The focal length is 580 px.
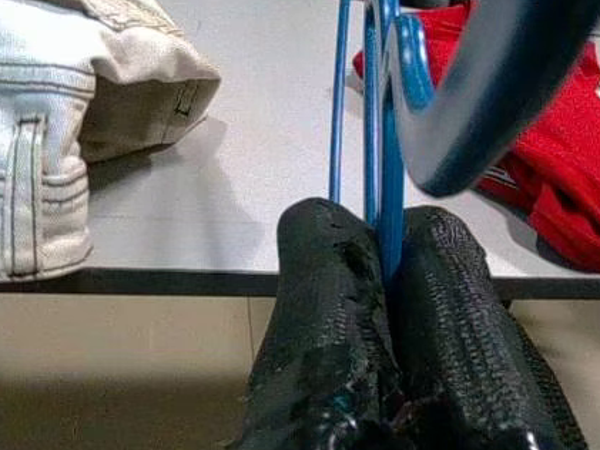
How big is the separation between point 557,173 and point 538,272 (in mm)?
61

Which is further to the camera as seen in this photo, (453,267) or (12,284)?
(12,284)

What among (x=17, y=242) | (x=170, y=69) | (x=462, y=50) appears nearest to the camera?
(x=462, y=50)

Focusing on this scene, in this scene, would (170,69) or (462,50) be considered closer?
(462,50)

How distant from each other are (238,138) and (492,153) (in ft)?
1.086

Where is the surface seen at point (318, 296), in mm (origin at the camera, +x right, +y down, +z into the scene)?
(2, 8, 67)

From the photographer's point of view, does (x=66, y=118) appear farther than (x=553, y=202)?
No

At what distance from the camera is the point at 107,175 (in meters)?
0.313

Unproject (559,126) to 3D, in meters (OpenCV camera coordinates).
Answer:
(0.169, -0.064, 0.360)

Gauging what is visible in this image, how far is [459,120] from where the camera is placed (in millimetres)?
54

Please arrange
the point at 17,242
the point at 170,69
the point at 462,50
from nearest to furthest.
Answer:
1. the point at 462,50
2. the point at 17,242
3. the point at 170,69

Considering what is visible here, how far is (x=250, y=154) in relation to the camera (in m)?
0.361

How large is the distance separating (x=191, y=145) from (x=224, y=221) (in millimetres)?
84

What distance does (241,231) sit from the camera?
291mm

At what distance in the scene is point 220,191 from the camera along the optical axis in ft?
1.050

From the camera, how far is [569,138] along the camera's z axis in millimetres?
350

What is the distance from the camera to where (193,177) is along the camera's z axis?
32.7cm

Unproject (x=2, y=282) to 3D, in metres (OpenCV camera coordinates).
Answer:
(-0.106, 0.020, 0.213)

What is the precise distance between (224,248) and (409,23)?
0.214 m

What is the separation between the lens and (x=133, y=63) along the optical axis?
0.250 m

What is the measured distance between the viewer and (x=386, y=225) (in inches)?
3.13

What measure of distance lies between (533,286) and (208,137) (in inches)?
8.49
